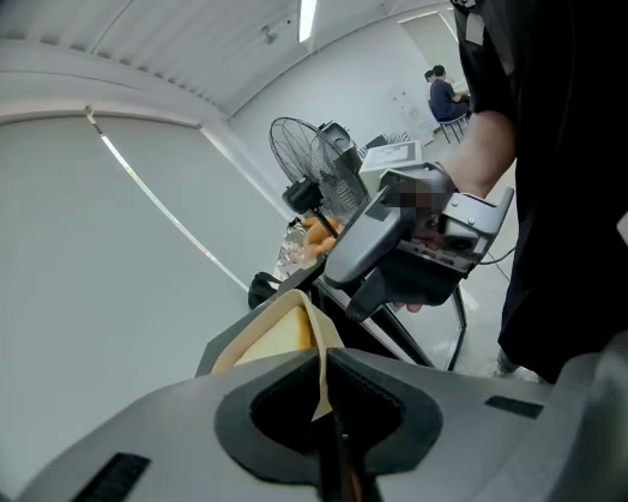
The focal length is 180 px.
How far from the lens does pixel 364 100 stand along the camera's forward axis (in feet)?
9.205

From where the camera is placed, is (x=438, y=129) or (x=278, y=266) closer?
(x=278, y=266)

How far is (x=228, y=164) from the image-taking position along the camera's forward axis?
2.171 m

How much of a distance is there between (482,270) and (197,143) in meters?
2.965

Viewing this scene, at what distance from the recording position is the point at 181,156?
4.399ft

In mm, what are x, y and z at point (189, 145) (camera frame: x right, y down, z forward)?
(-1311, -1125, 1561)

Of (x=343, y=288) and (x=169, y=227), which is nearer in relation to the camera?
(x=343, y=288)

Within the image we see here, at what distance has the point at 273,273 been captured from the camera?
5.291 feet

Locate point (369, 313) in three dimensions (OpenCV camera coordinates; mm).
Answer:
(59, 66, 179)

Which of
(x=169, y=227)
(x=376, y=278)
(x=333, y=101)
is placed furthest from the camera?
(x=333, y=101)

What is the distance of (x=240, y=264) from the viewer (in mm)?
1288

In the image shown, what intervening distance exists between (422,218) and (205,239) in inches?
49.99

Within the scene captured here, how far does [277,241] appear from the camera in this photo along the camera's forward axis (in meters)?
2.061

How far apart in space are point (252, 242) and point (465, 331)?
5.674ft

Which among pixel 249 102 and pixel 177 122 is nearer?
pixel 177 122

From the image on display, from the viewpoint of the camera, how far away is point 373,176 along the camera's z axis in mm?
176

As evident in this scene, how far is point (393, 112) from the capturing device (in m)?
2.903

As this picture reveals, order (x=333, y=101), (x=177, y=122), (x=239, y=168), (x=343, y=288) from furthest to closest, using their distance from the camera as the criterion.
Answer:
(x=333, y=101) → (x=239, y=168) → (x=177, y=122) → (x=343, y=288)

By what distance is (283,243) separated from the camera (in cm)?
211.8

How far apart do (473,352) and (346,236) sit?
112.8 centimetres

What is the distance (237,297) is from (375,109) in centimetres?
390.0

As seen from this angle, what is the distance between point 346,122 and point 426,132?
1.732m

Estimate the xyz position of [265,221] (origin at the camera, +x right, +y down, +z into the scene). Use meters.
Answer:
(-0.580, -0.361, 2.117)
